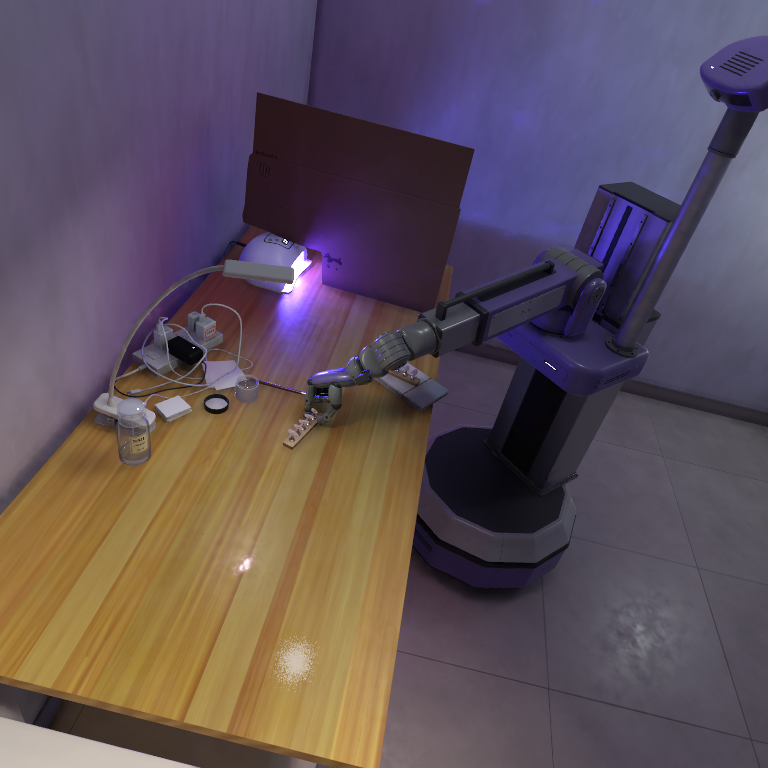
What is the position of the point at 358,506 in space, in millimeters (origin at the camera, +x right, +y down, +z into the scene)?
(-50, 239, 1186)

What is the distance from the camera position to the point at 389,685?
92.3cm

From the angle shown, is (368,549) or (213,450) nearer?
(368,549)

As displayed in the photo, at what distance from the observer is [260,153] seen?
1651mm

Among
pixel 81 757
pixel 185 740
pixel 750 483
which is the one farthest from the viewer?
pixel 750 483

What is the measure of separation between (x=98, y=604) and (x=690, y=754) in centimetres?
164.2

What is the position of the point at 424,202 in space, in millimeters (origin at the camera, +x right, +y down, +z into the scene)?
(108, -485, 1624)

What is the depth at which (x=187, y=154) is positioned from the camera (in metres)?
1.471

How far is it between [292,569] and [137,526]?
281mm

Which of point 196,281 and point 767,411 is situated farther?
point 767,411

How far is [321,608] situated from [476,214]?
205.5 cm

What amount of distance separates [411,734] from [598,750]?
0.518m

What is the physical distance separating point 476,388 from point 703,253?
112.7 centimetres

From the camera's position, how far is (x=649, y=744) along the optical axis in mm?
1686

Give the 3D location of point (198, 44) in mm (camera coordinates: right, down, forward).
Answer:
(-423, -774, 1387)

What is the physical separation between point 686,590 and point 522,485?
719 millimetres

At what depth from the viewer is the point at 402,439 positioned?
1361 millimetres

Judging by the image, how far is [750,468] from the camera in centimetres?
275.7

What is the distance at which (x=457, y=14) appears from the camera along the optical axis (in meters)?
2.230

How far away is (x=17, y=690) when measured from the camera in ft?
4.203

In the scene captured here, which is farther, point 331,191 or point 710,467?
point 710,467

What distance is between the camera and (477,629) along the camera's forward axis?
186.7 centimetres

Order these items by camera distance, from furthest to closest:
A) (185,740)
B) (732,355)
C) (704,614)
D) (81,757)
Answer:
(732,355) > (704,614) > (185,740) > (81,757)
